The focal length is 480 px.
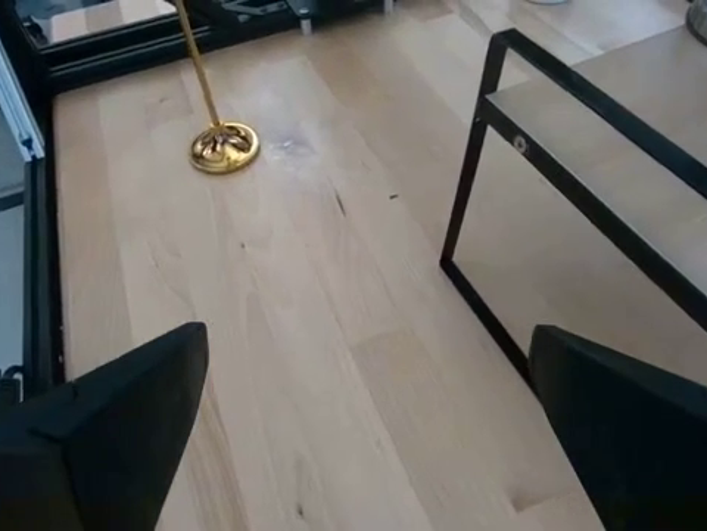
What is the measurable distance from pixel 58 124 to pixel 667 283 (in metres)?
0.544

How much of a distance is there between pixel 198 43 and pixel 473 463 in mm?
511

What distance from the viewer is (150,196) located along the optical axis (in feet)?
1.361

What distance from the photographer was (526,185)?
1.333 ft

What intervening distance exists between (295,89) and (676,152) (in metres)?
0.397

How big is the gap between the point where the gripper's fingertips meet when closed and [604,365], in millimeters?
46

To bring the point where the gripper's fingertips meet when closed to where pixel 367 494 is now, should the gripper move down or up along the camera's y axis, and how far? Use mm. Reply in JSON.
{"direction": "down", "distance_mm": 113}

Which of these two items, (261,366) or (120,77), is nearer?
(261,366)

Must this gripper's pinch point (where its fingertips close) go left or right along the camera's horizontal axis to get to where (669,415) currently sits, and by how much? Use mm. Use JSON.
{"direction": "right", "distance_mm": 41}

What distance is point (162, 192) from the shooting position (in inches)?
16.45

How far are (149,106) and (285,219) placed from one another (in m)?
0.225

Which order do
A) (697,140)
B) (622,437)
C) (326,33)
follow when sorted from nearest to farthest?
1. (622,437)
2. (697,140)
3. (326,33)

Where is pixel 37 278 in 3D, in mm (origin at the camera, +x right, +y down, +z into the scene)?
(-253, 10, 366)

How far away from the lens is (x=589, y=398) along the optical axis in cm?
8.9

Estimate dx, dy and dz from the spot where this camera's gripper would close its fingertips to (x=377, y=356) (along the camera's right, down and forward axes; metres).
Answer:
(0.011, 0.043, 0.212)

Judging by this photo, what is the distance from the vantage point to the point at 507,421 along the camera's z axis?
295mm

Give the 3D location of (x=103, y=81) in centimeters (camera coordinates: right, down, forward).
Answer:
(-28.3, -20.7, 52.1)

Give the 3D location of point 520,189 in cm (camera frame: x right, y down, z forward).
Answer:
(13.8, -6.3, 40.3)

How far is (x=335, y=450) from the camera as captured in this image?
28.7cm

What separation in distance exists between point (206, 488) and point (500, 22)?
0.555m

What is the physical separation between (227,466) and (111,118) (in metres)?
0.381

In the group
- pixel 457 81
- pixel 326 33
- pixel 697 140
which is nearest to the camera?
pixel 697 140

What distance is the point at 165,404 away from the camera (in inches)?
3.27

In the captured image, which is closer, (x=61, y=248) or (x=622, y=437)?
(x=622, y=437)

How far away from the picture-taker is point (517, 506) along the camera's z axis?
0.268 meters

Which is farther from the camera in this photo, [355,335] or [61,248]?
[61,248]

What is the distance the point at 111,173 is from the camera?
0.435 m
